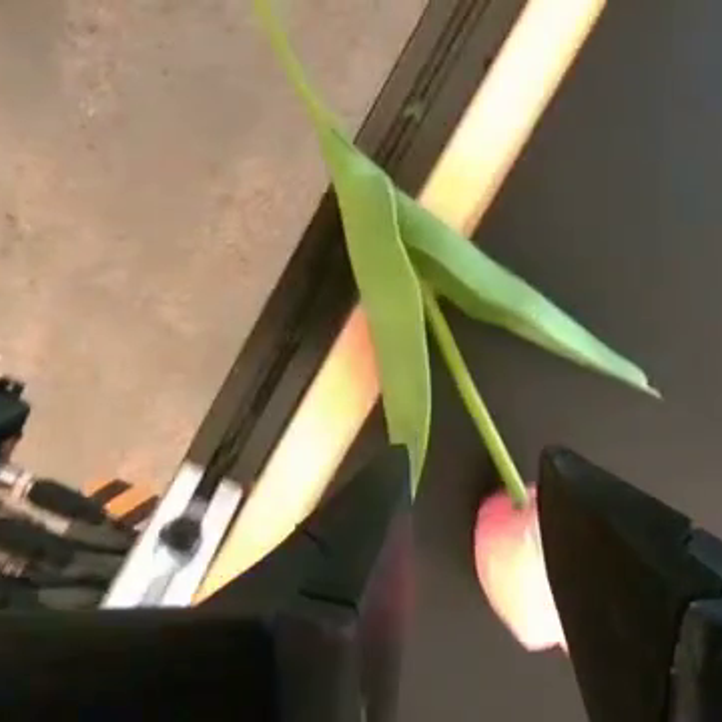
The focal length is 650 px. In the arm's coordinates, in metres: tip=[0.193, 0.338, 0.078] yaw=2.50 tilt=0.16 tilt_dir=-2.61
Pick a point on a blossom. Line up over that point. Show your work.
Blossom: at (514, 572)
Where the gripper would land: (449, 372)
Offset right in the image ≈ 0.016 m
Offset up in the image ≈ -0.049 m
Image right, in the arm's axes = (cos(yaw), sin(yaw)) = (cos(2.50), sin(2.50)) = (-0.801, 0.598)
Image up, in the arm's axes = (-sin(yaw), cos(yaw)) = (-0.598, -0.801)
Move = offset right * image right + offset up * image up = 0.016 * (-0.801, 0.598) + (-0.049) * (-0.598, -0.801) = (0.016, 0.049) m
Target = tip + move = (0.193, 0.338) + (0.016, 0.049) = (0.209, 0.387) m
Length of the move = sqrt(0.016^2 + 0.049^2) = 0.052 m
Lined up to begin with (within 0.02 m)? 0.052 >= 0.02, so no
